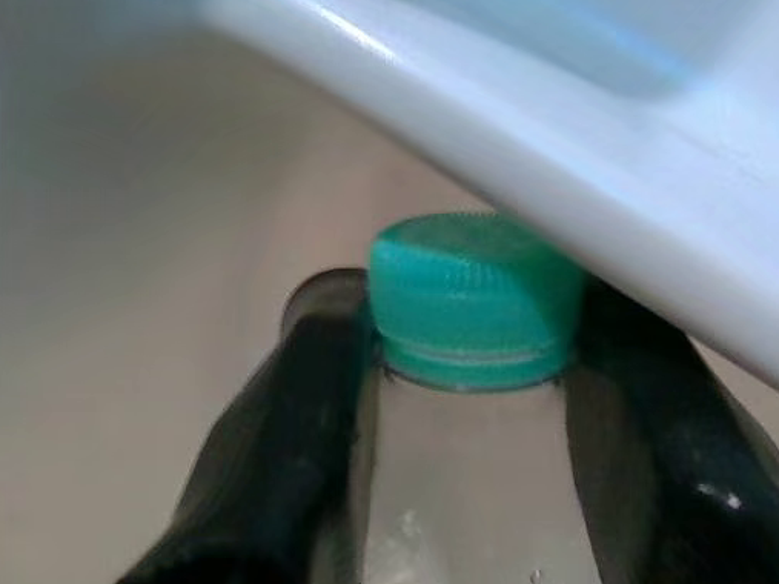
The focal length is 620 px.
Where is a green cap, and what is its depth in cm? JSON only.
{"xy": [474, 297], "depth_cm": 7.1}
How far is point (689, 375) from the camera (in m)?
0.063
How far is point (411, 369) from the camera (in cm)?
7.6
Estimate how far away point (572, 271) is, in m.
0.074
